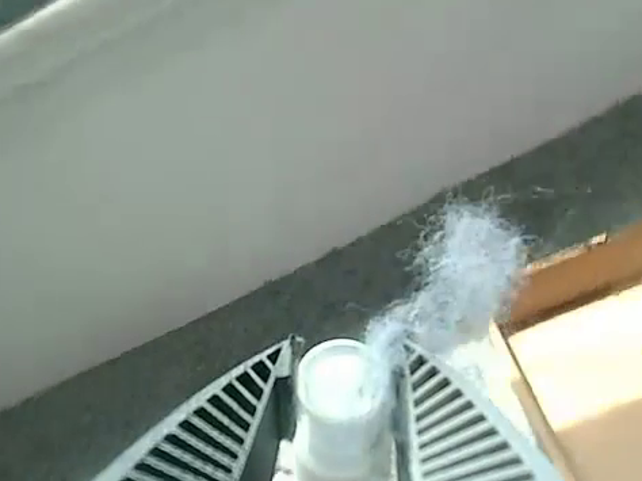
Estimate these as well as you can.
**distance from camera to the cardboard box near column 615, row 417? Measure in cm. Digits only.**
33.8

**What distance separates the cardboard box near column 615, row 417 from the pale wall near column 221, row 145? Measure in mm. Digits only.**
310

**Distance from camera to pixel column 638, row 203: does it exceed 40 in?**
no

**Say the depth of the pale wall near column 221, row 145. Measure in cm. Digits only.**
44.9

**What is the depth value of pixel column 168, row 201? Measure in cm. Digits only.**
46.5

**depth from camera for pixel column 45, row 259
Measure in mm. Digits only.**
466

